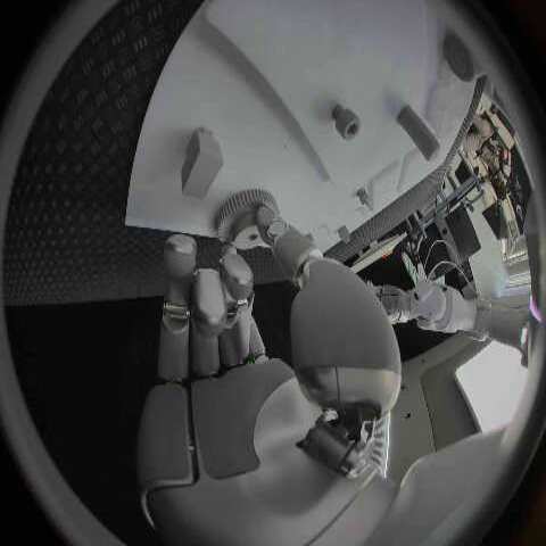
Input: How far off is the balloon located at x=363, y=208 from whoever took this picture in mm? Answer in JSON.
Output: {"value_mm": null}
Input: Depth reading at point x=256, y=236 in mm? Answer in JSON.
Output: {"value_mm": 135}
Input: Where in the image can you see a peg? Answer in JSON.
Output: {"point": [345, 120]}
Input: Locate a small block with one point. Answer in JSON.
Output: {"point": [200, 163]}
